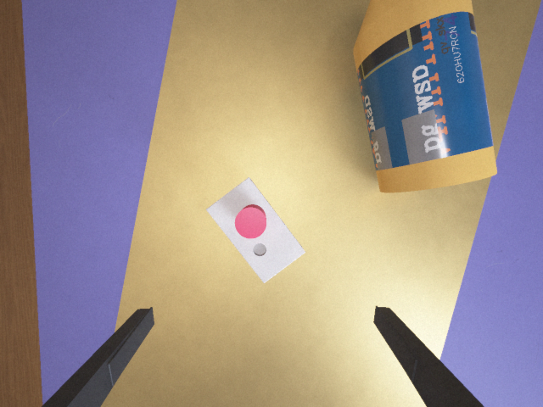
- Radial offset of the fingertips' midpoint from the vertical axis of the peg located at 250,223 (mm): 38 mm
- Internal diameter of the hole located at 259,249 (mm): 9 mm
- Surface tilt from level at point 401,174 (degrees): 63 deg
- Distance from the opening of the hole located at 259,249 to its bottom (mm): 4 mm
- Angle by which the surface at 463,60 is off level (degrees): 7 deg
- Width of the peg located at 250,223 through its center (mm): 19 mm
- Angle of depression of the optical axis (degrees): 86 deg
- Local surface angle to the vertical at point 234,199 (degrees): 90 deg
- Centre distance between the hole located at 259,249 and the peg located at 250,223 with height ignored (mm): 23 mm
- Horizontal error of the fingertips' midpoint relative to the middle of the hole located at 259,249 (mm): 14 mm
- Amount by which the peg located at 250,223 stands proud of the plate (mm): 24 mm
